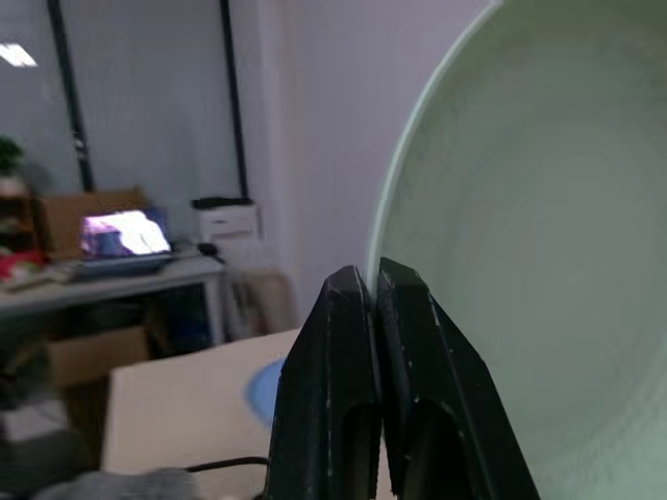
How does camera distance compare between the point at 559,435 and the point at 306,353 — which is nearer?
the point at 306,353

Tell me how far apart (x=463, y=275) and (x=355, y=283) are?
0.05m

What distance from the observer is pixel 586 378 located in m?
0.14

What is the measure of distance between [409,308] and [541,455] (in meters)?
0.10

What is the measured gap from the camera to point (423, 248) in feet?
0.36

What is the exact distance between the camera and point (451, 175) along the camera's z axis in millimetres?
112

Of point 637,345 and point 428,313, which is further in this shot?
point 637,345

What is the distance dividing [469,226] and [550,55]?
0.05 metres

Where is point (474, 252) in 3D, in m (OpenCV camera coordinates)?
(0.042, 0.001, 0.118)

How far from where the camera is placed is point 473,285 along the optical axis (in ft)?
0.39

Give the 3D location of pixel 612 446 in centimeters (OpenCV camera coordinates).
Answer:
(9.7, 6.8, 14.0)

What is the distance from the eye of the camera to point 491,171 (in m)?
0.12

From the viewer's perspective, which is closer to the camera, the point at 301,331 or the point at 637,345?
the point at 301,331

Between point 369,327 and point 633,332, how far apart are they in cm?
12.7

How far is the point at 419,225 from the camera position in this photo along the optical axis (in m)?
0.11

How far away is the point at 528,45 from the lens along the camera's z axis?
11.1 cm

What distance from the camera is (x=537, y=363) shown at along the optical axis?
132mm
